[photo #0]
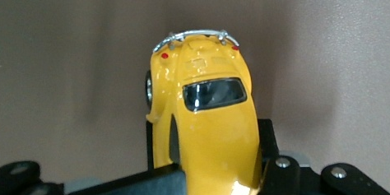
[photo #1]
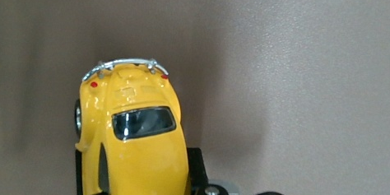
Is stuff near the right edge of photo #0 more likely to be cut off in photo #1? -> no
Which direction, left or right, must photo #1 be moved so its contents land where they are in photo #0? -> right
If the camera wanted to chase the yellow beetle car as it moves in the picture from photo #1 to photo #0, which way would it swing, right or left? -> right
